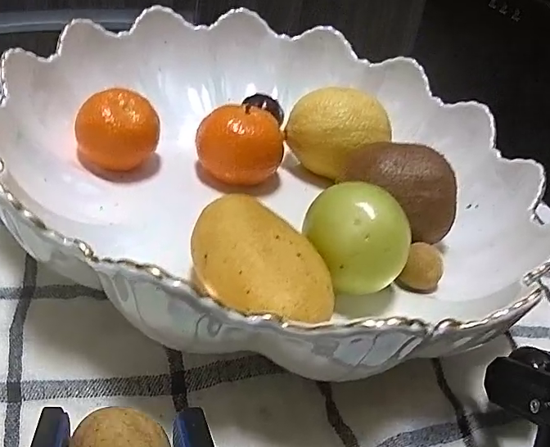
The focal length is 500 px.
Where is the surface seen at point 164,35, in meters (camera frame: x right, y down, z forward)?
(-0.067, -0.129, 0.320)

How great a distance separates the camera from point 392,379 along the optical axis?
20.7cm

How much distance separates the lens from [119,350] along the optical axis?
0.602ft

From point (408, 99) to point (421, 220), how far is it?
0.124 metres

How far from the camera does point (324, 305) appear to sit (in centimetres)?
17.6

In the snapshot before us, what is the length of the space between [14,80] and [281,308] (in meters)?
0.173

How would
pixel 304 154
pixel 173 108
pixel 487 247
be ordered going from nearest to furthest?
1. pixel 487 247
2. pixel 304 154
3. pixel 173 108

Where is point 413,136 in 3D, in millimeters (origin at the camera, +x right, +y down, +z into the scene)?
(94, -58, 322)

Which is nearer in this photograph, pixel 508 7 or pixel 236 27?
pixel 236 27

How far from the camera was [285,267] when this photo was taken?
0.177m

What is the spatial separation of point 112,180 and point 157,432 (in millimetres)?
174

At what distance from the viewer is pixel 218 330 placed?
13.8 centimetres

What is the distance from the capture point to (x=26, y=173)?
20.1cm

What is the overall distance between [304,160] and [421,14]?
722mm

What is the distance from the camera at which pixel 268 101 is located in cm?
31.9

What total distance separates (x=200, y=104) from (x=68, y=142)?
0.106m

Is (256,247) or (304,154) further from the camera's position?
(304,154)

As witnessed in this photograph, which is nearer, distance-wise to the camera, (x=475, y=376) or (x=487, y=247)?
(x=475, y=376)

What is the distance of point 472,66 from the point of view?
2.484 feet

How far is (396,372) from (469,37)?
71.1cm

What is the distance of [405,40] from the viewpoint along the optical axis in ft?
2.993

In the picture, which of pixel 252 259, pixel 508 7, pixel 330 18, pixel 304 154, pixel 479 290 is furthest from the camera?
pixel 330 18

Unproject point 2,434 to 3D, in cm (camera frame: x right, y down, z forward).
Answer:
(-8.9, 7.1, 14.1)
